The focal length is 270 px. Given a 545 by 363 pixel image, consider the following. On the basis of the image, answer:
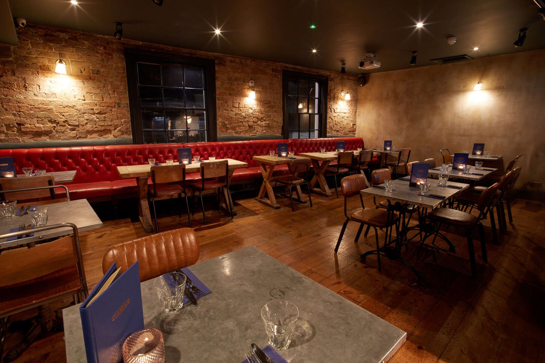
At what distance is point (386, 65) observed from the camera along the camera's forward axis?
21.9 ft

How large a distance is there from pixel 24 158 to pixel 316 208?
445 cm

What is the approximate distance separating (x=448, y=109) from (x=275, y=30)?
4.78 metres

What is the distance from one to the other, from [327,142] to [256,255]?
20.1ft

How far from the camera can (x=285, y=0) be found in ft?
10.6

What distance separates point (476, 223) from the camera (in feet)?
8.50

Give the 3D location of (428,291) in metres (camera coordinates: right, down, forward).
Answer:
(1.36, 0.97, 2.34)

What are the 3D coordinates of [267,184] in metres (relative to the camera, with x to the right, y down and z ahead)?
(-0.09, 0.05, 4.81)

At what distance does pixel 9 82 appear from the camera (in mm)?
3850

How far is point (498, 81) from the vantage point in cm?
568

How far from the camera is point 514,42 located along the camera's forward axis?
4.30 metres

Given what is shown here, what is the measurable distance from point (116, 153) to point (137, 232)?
1.65m

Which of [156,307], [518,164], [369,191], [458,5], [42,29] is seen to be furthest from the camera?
[518,164]

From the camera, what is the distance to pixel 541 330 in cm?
191

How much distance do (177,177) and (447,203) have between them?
3995mm

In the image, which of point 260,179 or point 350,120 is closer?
point 260,179

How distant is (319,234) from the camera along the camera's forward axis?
356 cm

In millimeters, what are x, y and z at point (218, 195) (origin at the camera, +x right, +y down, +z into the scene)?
(-925, 235, 4609)

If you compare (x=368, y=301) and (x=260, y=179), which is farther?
(x=260, y=179)

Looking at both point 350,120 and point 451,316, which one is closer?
point 451,316

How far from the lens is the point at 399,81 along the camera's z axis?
720cm

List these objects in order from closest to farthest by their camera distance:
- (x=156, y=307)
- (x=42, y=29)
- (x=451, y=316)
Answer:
(x=156, y=307), (x=451, y=316), (x=42, y=29)

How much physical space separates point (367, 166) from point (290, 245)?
11.8ft
